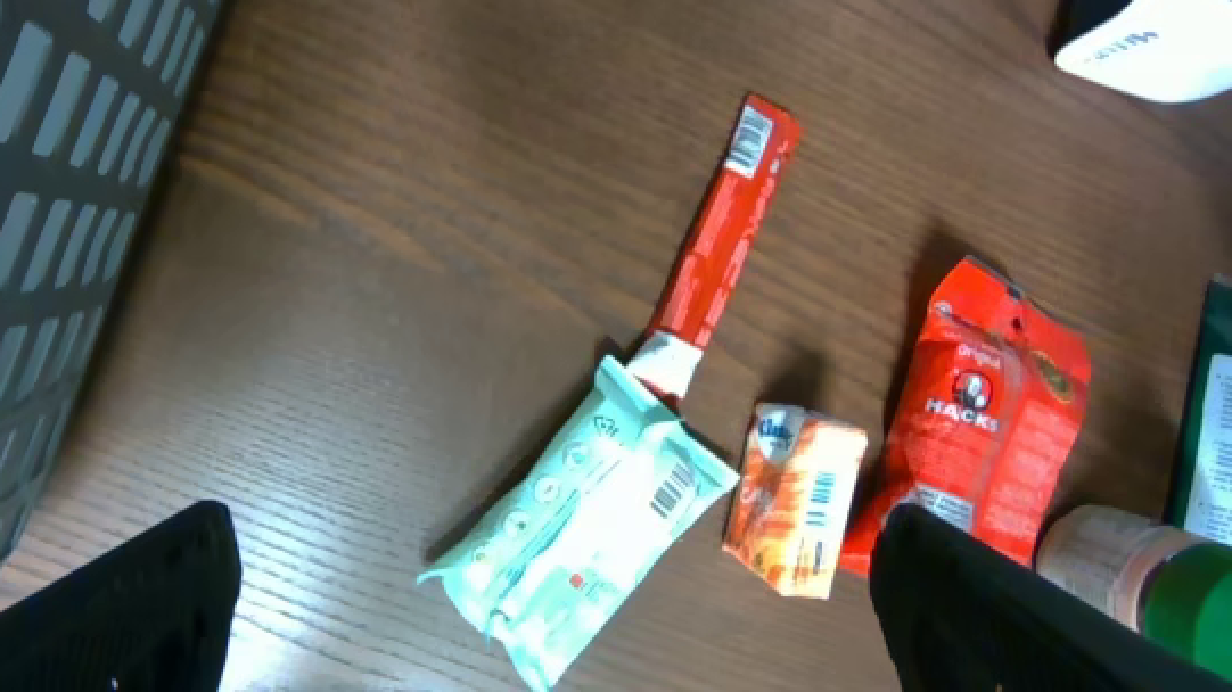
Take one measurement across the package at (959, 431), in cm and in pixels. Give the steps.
Actual size ≈ 8.5 cm
Endpoints: (899, 410), (1060, 468)
Size in pixels = √((1060 − 899)² + (468 − 410)²) = 171 px
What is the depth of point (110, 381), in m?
0.314
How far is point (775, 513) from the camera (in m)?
0.320
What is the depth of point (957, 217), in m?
0.376
